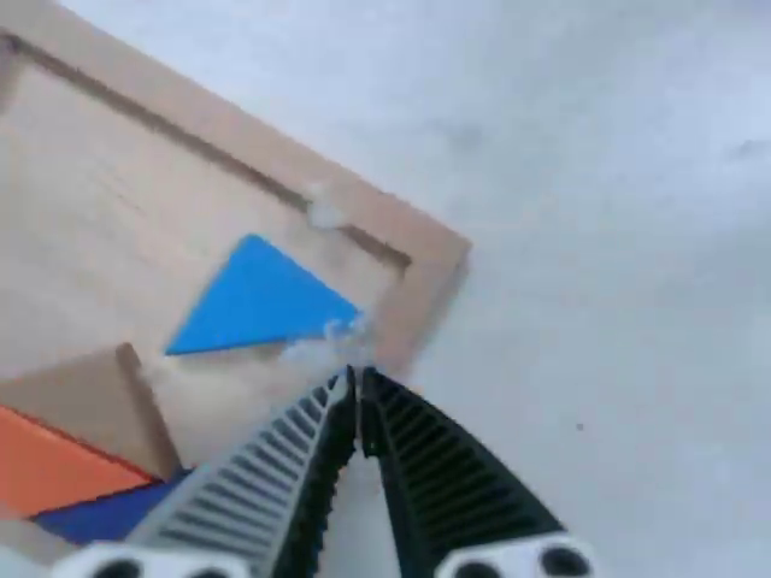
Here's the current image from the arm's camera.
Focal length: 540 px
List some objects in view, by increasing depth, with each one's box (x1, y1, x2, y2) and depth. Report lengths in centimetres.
1. blue triangle block: [166, 235, 358, 355], 12.9 cm
2. wooden puzzle tray: [0, 0, 470, 464], 13.1 cm
3. blue triangle block: [33, 472, 189, 545], 13.7 cm
4. orange puzzle block: [0, 406, 154, 517], 13.9 cm
5. brown wooden block: [0, 343, 179, 479], 13.9 cm

